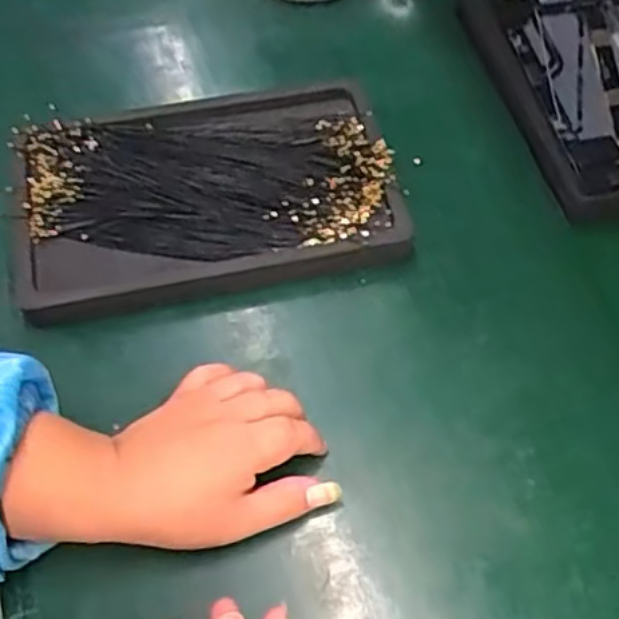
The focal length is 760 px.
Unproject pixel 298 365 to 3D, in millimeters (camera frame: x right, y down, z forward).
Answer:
(-6, 34, 463)

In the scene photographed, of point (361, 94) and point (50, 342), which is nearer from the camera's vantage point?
point (50, 342)

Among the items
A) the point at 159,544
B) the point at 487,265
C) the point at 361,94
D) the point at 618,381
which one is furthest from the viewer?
the point at 361,94

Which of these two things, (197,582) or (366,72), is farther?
(366,72)

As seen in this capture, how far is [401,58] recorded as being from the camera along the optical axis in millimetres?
598

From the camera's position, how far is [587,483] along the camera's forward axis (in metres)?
0.41

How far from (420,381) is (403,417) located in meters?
0.03

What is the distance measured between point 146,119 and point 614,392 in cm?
36.3

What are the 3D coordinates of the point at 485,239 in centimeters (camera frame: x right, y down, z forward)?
(11.6, -4.5, 50.1)

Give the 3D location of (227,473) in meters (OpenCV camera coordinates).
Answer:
(-0.041, 0.083, 0.382)

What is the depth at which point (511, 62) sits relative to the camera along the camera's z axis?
1.828 ft

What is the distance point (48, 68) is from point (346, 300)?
371 mm

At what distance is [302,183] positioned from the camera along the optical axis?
513 millimetres

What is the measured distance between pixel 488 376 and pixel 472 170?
157mm

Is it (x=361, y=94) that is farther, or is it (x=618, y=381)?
(x=361, y=94)

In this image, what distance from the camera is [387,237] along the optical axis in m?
0.48

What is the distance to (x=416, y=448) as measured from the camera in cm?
42.9

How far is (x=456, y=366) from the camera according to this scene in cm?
45.3

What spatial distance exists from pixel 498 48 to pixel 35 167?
0.34 m

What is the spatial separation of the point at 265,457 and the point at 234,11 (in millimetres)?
386

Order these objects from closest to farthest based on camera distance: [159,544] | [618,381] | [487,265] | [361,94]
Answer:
[159,544], [618,381], [487,265], [361,94]

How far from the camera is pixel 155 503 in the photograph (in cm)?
37.6

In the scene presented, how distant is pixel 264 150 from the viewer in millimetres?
535
